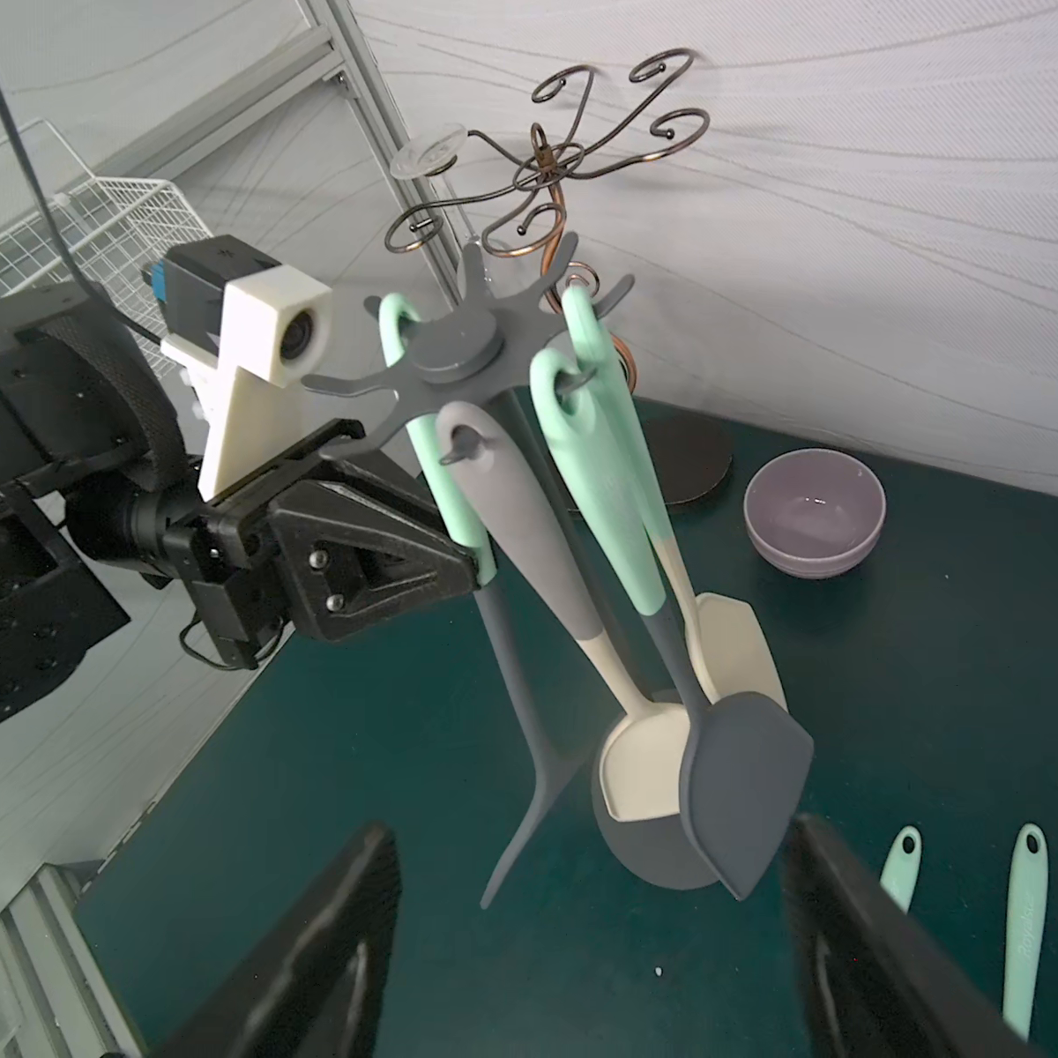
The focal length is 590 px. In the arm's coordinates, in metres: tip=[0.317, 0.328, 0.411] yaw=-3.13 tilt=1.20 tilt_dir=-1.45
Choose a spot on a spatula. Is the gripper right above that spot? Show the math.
Spatula: at (424, 438)
Spot straight below the gripper: (753, 1020)
Offset right in the image ≈ -0.061 m
Offset up in the image ≈ 0.126 m
Image right, in the arm's axes = (cos(yaw), sin(yaw)) = (cos(-3.13), sin(-3.13)) = (-1.000, -0.012)
Image up, in the arm's axes = (-sin(yaw), cos(yaw)) = (0.012, -1.000)
Move = offset right × image right + offset up × image up = -0.061 × (-1.000, -0.012) + 0.126 × (0.012, -1.000) = (0.063, -0.125) m
Goal = tip + move = (0.317, 0.328) + (0.063, -0.125) = (0.380, 0.203) m
Length of the move = √(0.063² + (-0.125)²) = 0.140 m
Lined up (within 0.02 m)? 0.140 ≥ 0.02, so no
